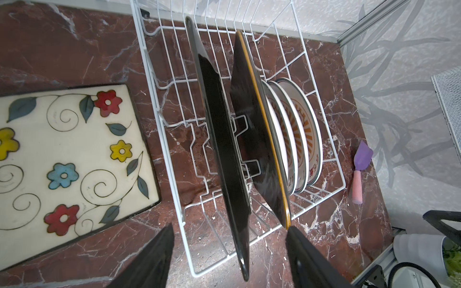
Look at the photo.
> The rack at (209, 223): still ahead of the fingertips after they advance 200mm in the direction they face? True or false?
False
> Camera-to-square cream flowered plate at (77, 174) range? In millimeters, please.
249
> left or right for the square cream flowered plate
left
> left or right for the rack
left
